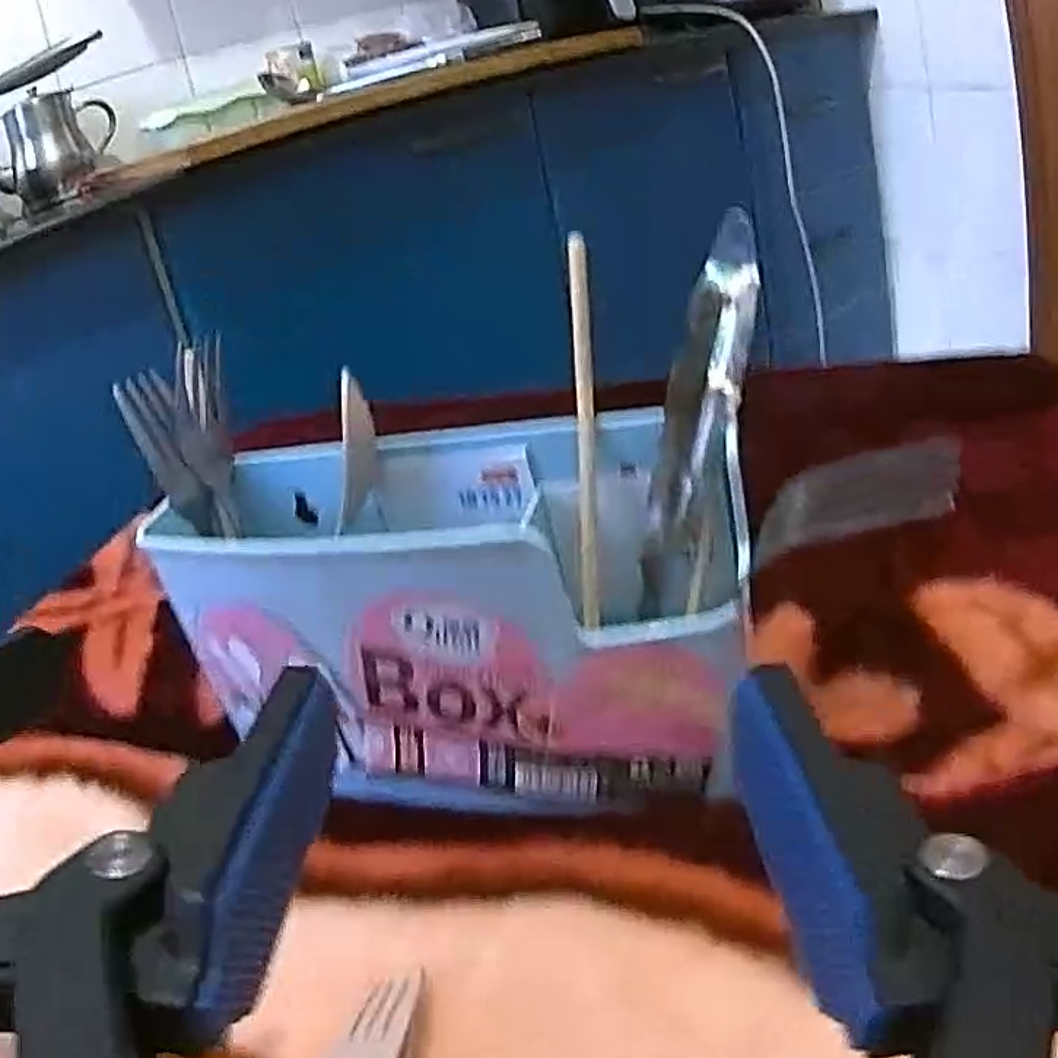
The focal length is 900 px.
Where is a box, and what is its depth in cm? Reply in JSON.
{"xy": [466, 670], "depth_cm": 25.5}
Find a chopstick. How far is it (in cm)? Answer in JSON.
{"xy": [587, 439], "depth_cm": 27.6}
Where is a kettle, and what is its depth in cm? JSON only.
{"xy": [53, 156], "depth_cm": 102.2}
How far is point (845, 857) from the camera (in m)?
0.08
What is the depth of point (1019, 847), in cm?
21.1
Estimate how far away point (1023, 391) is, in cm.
44.5
